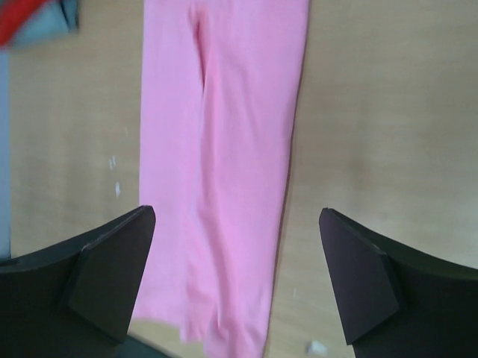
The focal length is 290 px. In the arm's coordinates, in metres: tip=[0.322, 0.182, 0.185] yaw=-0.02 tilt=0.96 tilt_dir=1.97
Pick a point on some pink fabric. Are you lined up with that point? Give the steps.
Pink fabric: pixel (222, 59)
Spot straight below the gripper: (322, 193)
Offset right in the picture ≈ -0.118 m
Offset up in the picture ≈ 0.156 m
Picture right, in the arm's axes = (cos(yaw), sin(yaw)) = (cos(-0.02), sin(-0.02)) = (1.000, -0.020)
Picture up, in the arm's axes = (-sin(yaw), cos(yaw)) = (0.020, 1.000)
Move = offset right × picture right + offset up × picture up = -0.118 × (1.000, -0.020) + 0.156 × (0.020, 1.000) = (-0.115, 0.158) m
Target = tip + move = (0.322, 0.182) + (-0.115, 0.158) = (0.207, 0.340) m
Distance to move = √((-0.115)² + 0.158²) = 0.195 m
Lined up (within 0.02 m)? 0.195 ≥ 0.02, so no
